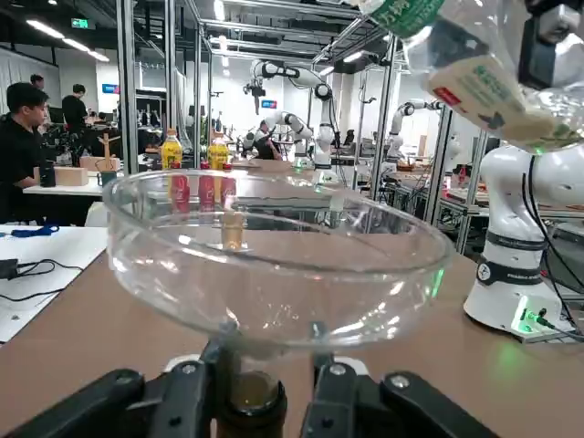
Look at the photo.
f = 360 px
Input: How far must the jaws travel forward to reach the level of the label at (404, 17)? (in inches) Answer in a sentence.
Output: The label at (404, 17) is 5.2 in ahead.
Input: The gripper must shift which way to line up with the label at (404, 17), left or right? Tell me briefly.
Output: Confirmed: right.
Input: In camera terms, does the TCP go up or down to point at the label at (404, 17)? Answer in a sentence.
Output: Shift up, then it points at the label at (404, 17).
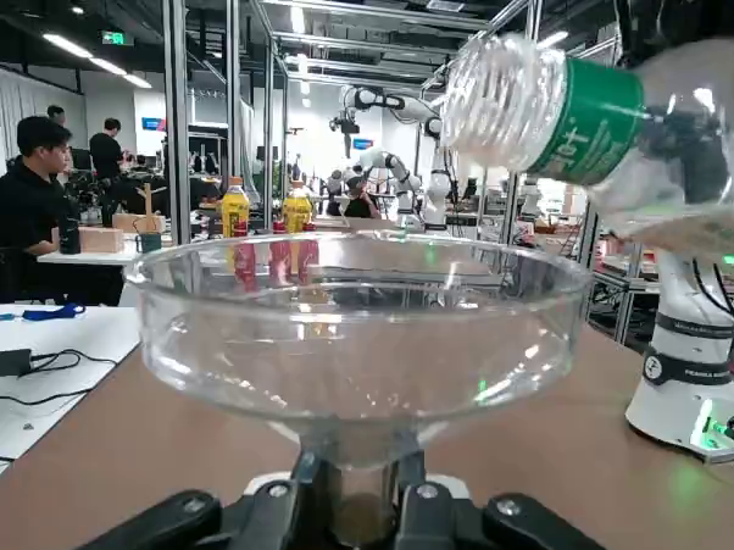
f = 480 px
Input: How far must the jaws travel forward to reach the level of the drink at (671, 139)? (in inches) Answer in a sentence.
Output: The drink at (671, 139) is 2.3 in ahead.
Input: The gripper must shift which way to line up with the drink at (671, 139), left or right? Tell me briefly.
Output: Confirmed: right.
Input: In camera terms, does the TCP go up or down to point at the drink at (671, 139)? Answer in a sentence.
Output: Shift up, then it points at the drink at (671, 139).
